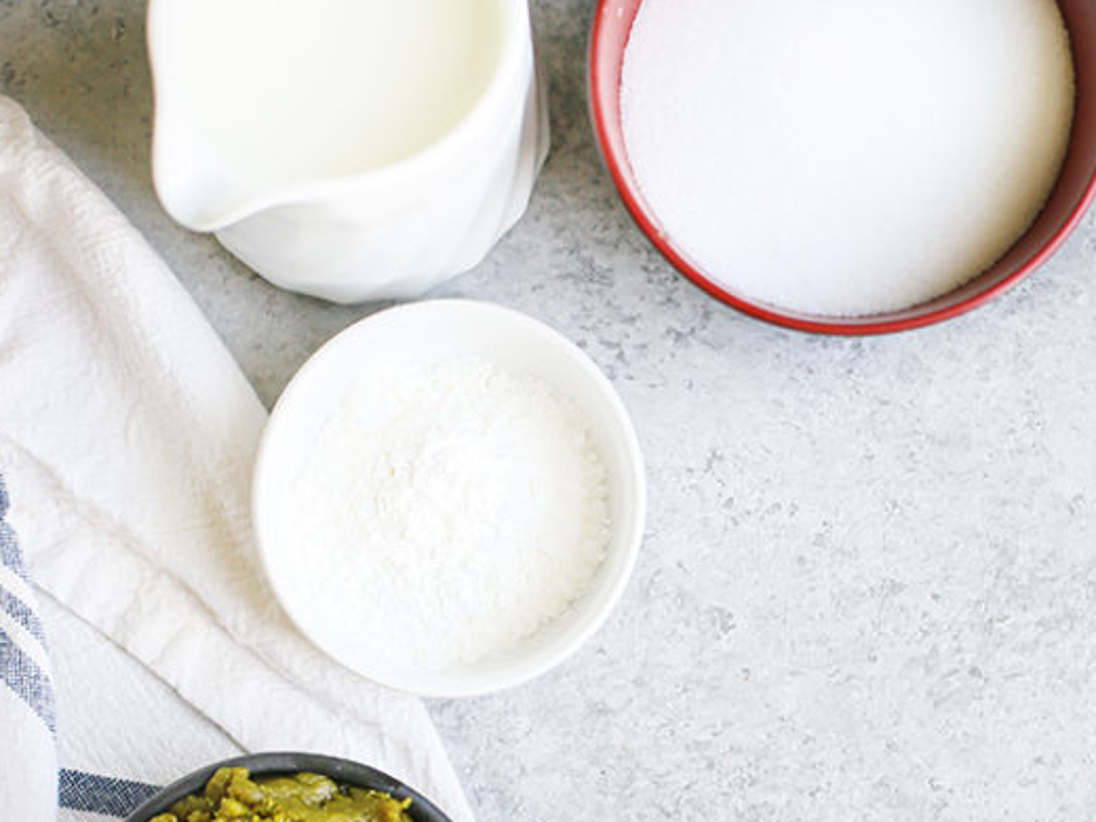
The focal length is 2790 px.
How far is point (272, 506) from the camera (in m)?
0.646
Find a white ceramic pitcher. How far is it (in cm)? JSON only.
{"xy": [355, 53], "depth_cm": 62.0}
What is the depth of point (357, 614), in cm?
65.3
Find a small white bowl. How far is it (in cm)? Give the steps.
Location: (388, 365)
Edge pixels: (388, 681), (481, 302)
Apparent size = √((481 − 388)² + (681 − 302)²) = 390 px
True size ≈ 9.1 cm
Depth = focal length × true size / apparent size = 2790 × 9.1 / 390 = 65.1 cm
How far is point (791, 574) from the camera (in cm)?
70.2
